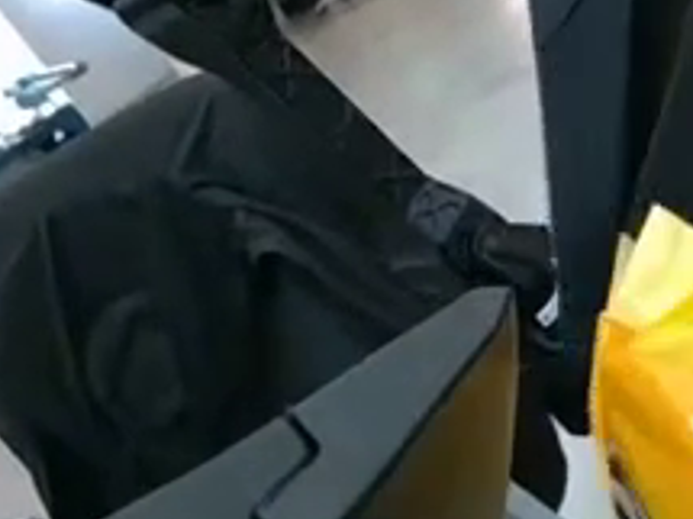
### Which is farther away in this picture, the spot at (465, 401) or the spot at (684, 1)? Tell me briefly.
That would be the spot at (684, 1).

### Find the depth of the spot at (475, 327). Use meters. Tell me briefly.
It's roughly 0.09 meters from the lens.

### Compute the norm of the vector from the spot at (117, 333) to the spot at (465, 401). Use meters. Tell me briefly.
1.26 meters or so.

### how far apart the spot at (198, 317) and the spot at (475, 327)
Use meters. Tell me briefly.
It comes to 1.18 meters.

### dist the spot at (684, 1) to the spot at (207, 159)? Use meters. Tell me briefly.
About 1.12 meters apart.

